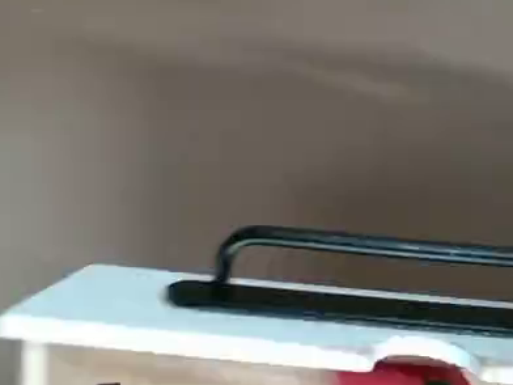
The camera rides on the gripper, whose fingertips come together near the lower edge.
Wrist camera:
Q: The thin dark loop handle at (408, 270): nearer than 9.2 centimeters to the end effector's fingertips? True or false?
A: False
